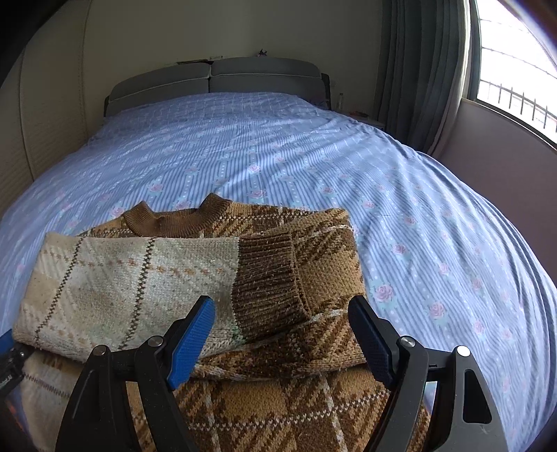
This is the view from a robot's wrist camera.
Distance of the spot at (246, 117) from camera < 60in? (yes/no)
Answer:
yes
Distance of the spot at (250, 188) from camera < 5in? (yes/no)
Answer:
no
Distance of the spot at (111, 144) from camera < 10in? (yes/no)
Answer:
no
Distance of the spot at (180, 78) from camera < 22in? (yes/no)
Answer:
no
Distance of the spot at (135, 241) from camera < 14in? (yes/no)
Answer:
yes
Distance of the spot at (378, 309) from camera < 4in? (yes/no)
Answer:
no
